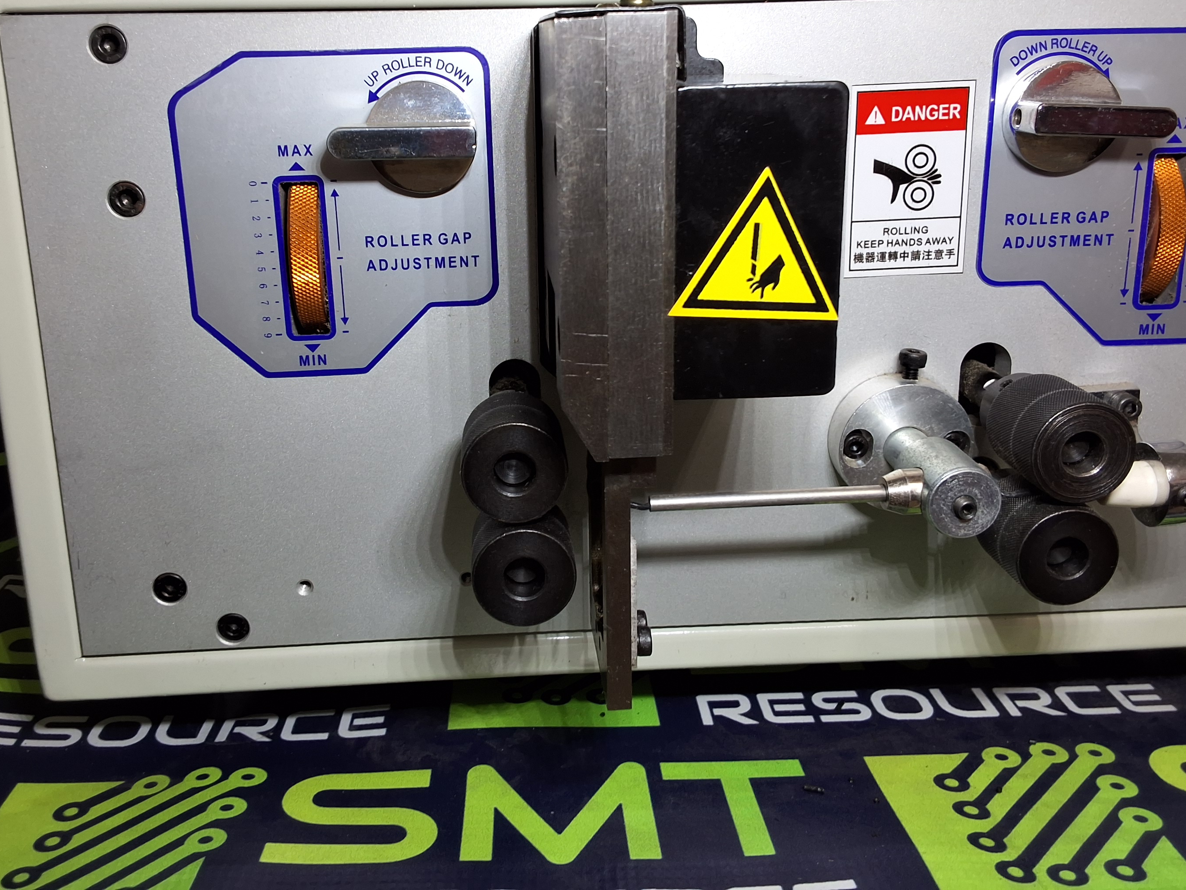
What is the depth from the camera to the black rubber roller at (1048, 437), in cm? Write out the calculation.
Opposite edges: (982, 391), (1125, 476)
Actual span across the line of sight ≈ 4.0 cm
Apparent span = √((1125 - 982)² + (476 - 391)²) = 166 px
Focal length ≈ 1160 px
Depth = focal length × actual span / apparent span = 1160 × 4.0 / 166 = 28.0 cm
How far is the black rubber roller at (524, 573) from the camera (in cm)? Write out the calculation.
Opposite edges: (523, 522), (523, 626)
Actual span across the line of sight ≈ 2.5 cm
Apparent span = 626 - 522 = 104 px
Depth = focal length × actual span / apparent span = 1160 × 2.5 / 104 = 27.9 cm
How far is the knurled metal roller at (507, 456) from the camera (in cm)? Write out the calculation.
Opposite edges: (514, 391), (514, 522)
Actual span across the line of sight ≈ 3.1 cm
Apparent span = 522 - 391 = 131 px
Depth = focal length × actual span / apparent span = 1160 × 3.1 / 131 = 27.5 cm
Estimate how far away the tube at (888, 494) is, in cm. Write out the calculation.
Opposite edges: (634, 499), (923, 498)
Actual span across the line of sight ≈ 7.0 cm
Apparent span = √((923 - 634)² + (499 - 498)²) = 289 px
Depth = focal length × actual span / apparent span = 1160 × 7.0 / 289 = 28.1 cm
